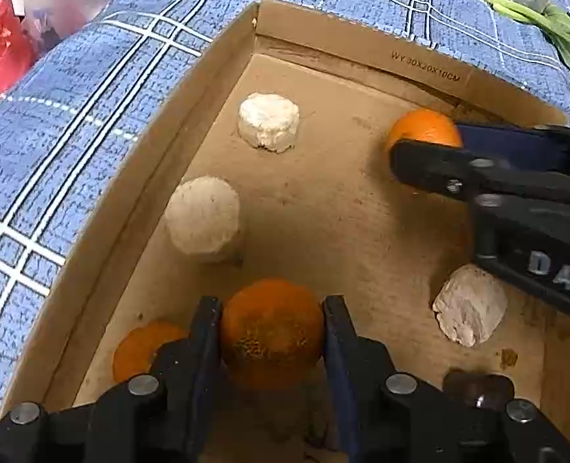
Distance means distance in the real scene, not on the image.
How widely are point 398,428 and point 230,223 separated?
94 millimetres

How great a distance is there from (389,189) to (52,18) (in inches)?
23.14

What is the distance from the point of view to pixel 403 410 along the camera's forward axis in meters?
0.069

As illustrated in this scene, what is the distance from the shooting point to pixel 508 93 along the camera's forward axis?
19.5 cm

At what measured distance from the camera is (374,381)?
79mm

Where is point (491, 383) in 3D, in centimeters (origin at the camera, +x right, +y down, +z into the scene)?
(7.9, 5.9, 13.1)

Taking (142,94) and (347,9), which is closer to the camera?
(142,94)

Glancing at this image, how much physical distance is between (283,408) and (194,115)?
0.420 ft

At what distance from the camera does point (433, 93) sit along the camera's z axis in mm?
214

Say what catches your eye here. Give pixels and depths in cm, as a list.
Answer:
- counter [78,128]: 17.3 cm
- open box [425,69]: 20.1 cm
- loose orange [143,347]: 11.6 cm

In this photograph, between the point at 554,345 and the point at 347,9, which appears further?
the point at 347,9

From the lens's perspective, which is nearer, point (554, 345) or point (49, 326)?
point (49, 326)

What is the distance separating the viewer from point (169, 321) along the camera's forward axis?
5.69 inches

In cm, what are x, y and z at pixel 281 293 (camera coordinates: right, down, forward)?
(-0.1, 1.7, 11.1)

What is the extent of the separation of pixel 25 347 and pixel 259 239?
3.94 inches

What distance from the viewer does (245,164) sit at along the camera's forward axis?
18.2 cm

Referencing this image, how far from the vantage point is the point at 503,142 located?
14.6 cm

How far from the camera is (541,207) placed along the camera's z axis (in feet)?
0.271
